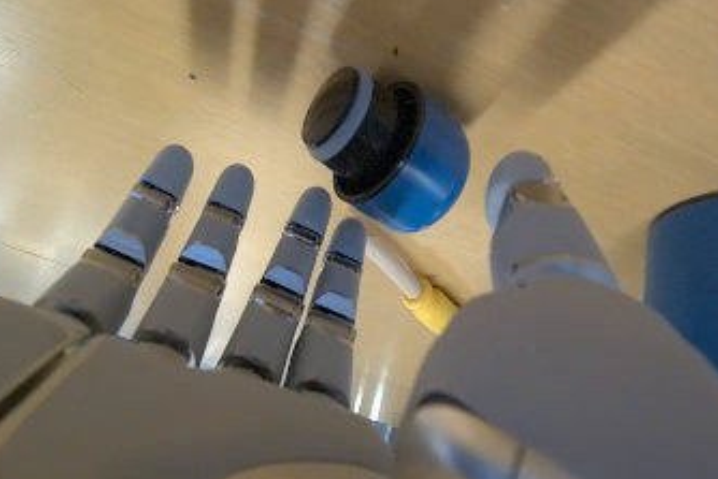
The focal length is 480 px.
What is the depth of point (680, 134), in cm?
14.7
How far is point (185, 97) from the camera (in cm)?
20.8
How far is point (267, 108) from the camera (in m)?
0.197
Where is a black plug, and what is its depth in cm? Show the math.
Position in the image: (383, 144)
Edge pixels: (314, 100), (459, 193)
Size in the image = √((459 − 314)² + (193 − 100)²) = 172 px
Physical size ≈ 5.3 cm
Distance from the camera = focal length × physical size ÷ size in the image = 480 × 5.3 ÷ 172 = 14.8 cm
